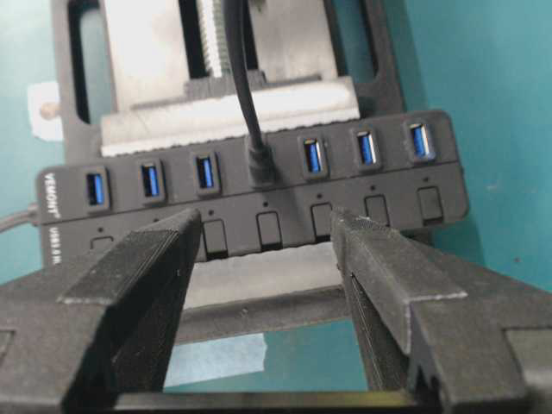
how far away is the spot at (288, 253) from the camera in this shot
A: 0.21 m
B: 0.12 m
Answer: A
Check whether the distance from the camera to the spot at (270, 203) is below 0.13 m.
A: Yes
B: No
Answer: B
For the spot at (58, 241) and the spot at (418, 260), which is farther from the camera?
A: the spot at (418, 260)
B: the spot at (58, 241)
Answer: B
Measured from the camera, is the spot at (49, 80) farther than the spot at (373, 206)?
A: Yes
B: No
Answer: A
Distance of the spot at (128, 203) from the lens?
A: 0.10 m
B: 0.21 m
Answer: B
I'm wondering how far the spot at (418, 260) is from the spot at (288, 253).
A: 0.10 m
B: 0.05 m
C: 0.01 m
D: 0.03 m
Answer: A
